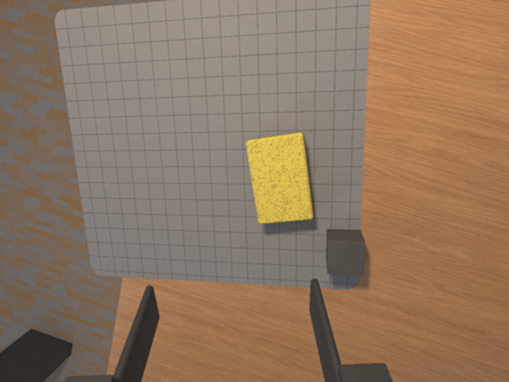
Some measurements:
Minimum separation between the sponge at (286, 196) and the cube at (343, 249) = 27 mm
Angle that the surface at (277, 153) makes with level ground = 0 degrees
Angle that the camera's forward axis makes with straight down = 16 degrees
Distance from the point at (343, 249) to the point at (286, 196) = 83 mm
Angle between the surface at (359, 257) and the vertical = 90 degrees
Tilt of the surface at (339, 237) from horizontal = 89 degrees
